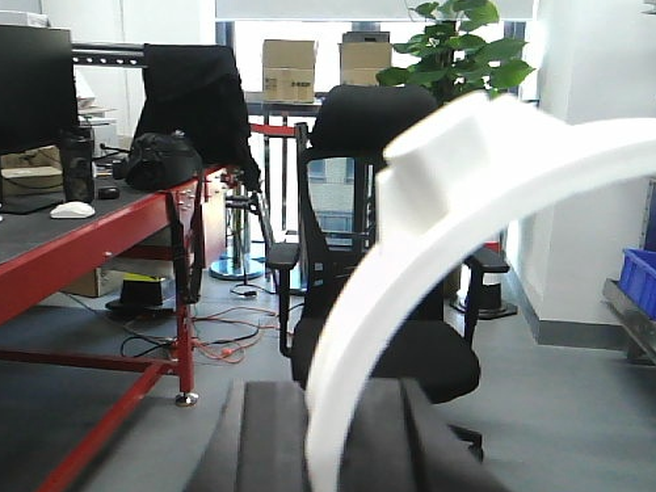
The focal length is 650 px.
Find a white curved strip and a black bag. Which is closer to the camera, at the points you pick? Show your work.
White curved strip: pixel (482, 164), depth ≈ 8.1 cm
Black bag: pixel (163, 162), depth ≈ 193.2 cm
Comparison: 8.1 < 193.2
Answer: white curved strip
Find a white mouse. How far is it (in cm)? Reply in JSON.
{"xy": [67, 210], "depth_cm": 161.5}
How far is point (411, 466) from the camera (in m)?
0.09
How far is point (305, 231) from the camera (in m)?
1.98
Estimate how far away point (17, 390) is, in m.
2.30
